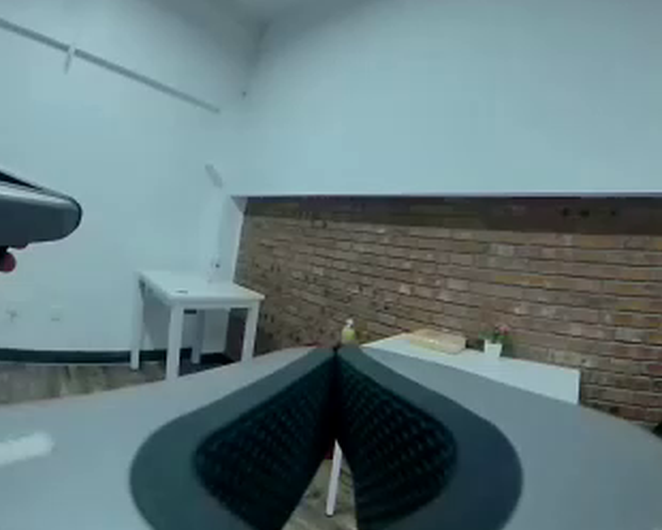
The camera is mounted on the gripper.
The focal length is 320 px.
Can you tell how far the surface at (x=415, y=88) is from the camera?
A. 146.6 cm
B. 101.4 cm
A
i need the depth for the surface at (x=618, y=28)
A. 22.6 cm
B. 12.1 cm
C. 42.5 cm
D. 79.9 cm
D
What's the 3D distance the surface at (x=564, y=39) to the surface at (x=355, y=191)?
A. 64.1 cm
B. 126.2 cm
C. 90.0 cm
B
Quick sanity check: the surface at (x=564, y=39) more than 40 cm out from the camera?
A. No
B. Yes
B
